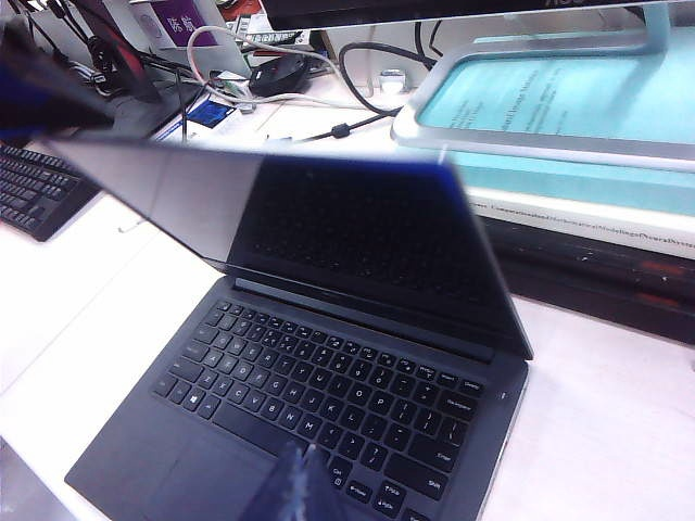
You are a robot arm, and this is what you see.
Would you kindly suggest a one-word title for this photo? Workspace
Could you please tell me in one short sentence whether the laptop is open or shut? The laptop is open.
Using depth, how far is the spot at pixel (527, 264) from the black keyboard at (34, 183), in centimetres? Leave out the unit. 77.3
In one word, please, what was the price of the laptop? Unknown
